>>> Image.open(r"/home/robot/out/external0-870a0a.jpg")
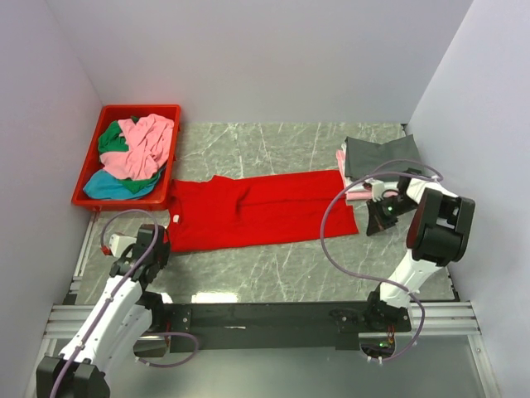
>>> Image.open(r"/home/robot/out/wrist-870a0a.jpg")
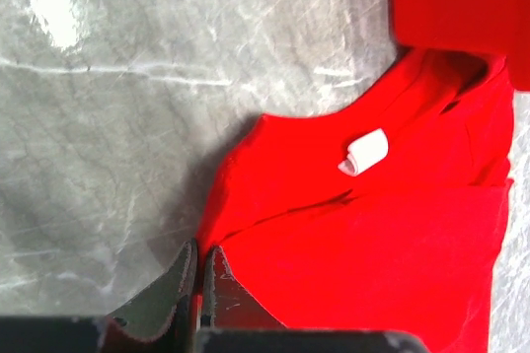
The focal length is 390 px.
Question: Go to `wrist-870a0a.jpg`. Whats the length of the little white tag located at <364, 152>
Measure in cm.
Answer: About 3 centimeters.

